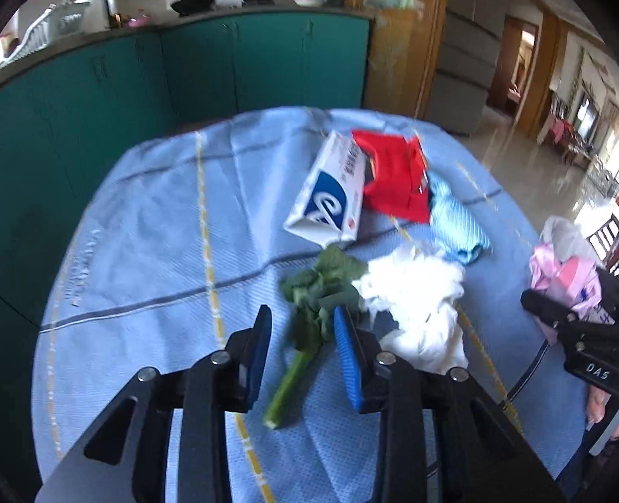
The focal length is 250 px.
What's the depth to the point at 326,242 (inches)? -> 7 inches
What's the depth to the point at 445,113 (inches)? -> 56 inches
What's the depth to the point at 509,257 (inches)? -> 7 inches
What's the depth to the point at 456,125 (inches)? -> 60 inches
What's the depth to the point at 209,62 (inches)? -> 42 inches
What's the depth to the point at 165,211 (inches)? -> 8 inches
